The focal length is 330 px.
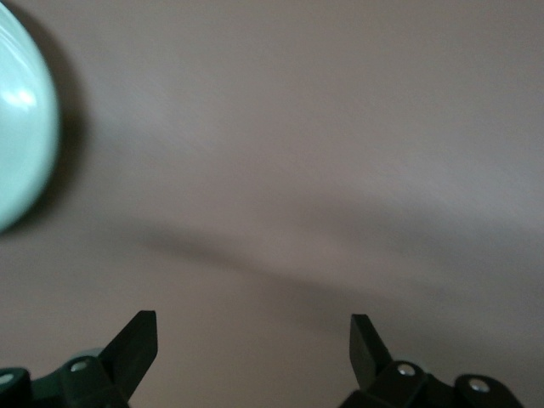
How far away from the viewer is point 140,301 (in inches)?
10.95

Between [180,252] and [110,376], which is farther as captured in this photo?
[180,252]

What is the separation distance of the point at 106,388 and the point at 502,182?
29.9 cm

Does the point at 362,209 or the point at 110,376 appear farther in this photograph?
the point at 362,209

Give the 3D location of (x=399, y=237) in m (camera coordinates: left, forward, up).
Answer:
(-0.103, 0.272, -0.025)

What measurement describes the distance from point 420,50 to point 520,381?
296 mm

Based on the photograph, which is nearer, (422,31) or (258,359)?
(422,31)

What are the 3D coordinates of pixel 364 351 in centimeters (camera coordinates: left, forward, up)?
(-3.4, 12.4, -5.4)

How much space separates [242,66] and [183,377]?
26.7 cm

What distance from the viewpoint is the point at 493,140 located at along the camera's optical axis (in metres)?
0.261

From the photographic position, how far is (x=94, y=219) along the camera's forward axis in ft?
0.884

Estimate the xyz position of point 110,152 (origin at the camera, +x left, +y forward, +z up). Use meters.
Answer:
(0.131, 0.263, 0.044)

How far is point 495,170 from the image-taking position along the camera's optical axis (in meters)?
0.264

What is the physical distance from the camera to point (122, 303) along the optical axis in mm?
279

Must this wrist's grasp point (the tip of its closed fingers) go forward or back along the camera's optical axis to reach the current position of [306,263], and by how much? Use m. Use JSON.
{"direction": "forward", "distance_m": 0.110}

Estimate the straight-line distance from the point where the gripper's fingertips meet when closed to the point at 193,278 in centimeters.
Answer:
12.6

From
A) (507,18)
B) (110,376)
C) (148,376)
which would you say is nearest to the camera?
(110,376)

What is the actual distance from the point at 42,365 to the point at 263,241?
0.731 feet

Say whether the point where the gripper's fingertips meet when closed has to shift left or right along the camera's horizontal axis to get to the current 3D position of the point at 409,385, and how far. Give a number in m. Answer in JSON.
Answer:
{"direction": "right", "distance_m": 0.050}

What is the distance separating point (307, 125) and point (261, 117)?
0.037 m

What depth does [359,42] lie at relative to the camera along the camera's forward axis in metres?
0.252

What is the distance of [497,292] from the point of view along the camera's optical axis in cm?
27.8

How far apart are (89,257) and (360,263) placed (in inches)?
8.92

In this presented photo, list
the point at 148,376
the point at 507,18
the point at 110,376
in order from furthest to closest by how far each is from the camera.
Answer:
1. the point at 148,376
2. the point at 507,18
3. the point at 110,376

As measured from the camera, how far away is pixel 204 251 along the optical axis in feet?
0.895

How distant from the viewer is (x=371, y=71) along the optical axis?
255mm

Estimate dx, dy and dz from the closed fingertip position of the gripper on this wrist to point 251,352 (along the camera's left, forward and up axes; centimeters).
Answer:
(1.0, 12.0, -6.3)
